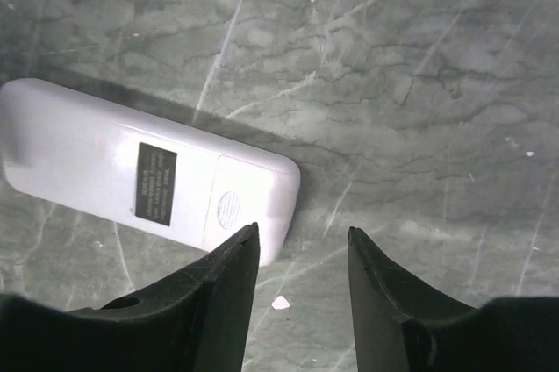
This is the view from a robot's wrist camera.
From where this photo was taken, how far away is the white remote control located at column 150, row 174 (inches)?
6.4in
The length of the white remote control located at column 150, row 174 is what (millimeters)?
132mm
